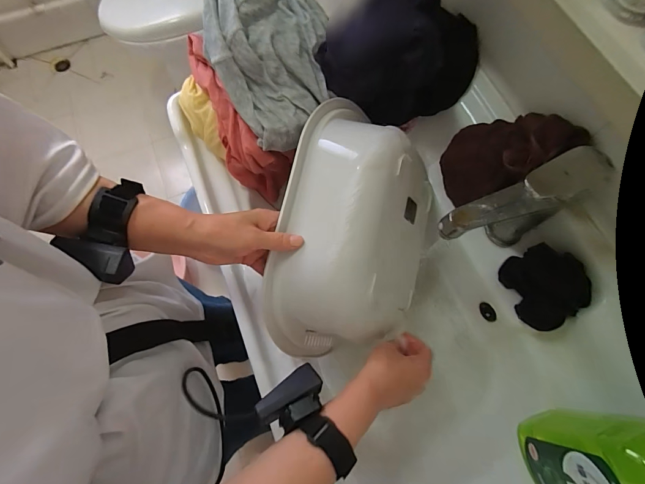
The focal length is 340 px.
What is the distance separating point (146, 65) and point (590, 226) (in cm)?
171.3

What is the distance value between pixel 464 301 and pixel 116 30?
138.3 cm

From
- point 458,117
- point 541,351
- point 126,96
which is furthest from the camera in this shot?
point 126,96

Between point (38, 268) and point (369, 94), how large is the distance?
16.92 inches

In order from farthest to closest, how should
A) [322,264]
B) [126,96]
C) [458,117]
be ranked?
[126,96] → [458,117] → [322,264]

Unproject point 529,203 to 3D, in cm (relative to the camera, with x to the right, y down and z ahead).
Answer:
(22.2, -4.2, 37.0)

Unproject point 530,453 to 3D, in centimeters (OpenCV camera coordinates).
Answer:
(24.2, 24.6, 40.1)

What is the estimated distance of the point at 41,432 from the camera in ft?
0.671

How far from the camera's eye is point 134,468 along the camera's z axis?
305 mm

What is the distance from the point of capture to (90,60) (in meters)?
1.563

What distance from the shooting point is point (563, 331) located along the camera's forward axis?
0.459m

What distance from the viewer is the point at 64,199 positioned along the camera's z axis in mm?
322

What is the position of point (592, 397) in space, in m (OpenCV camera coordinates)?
(0.337, 0.195, 0.430)

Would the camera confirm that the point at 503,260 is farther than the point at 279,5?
Yes

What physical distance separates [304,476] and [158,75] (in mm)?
1667

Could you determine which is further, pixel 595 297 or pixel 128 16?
pixel 128 16

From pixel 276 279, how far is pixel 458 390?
33.6cm

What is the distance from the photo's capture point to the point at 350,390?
35.2 cm

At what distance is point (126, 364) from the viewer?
1.046 ft

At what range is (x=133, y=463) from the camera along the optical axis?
1.004 ft

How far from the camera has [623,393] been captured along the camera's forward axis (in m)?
0.413

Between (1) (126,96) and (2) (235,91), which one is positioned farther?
(1) (126,96)

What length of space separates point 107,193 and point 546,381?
1.904 ft
